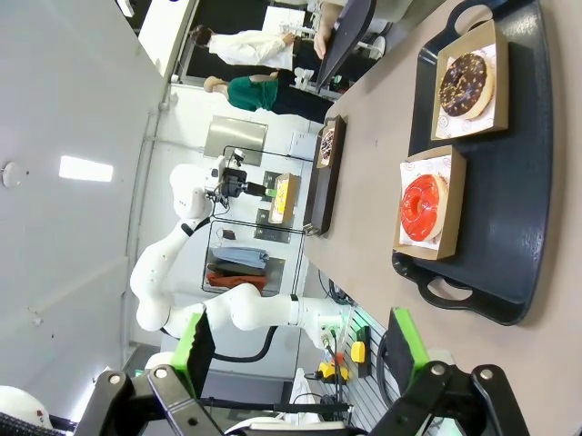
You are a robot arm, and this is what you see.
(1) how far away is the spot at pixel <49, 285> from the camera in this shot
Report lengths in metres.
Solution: The spot at pixel <49, 285> sits about 2.06 metres away.
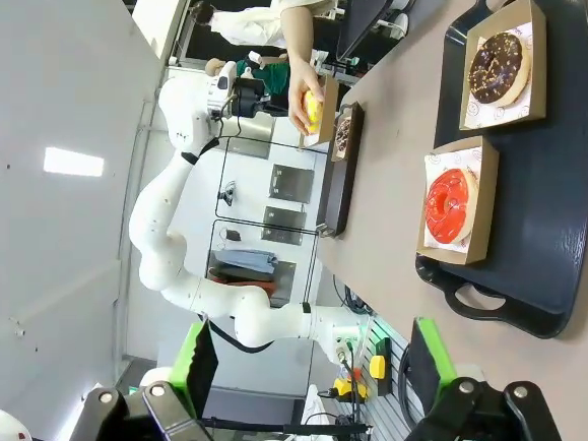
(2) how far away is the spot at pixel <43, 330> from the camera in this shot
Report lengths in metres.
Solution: The spot at pixel <43, 330> sits about 2.27 metres away.
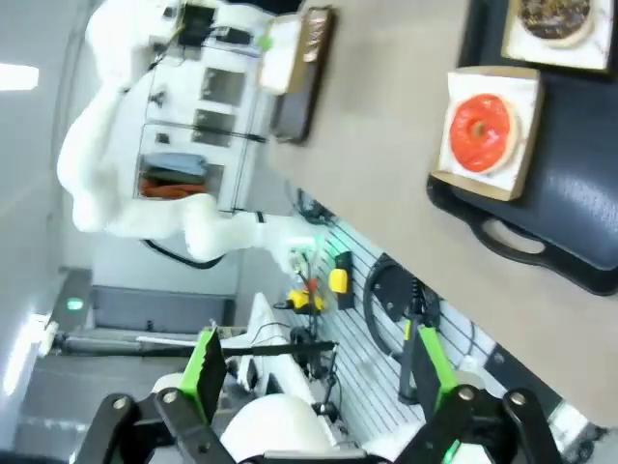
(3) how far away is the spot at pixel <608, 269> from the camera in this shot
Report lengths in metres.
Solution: The spot at pixel <608, 269> sits about 0.23 metres away.
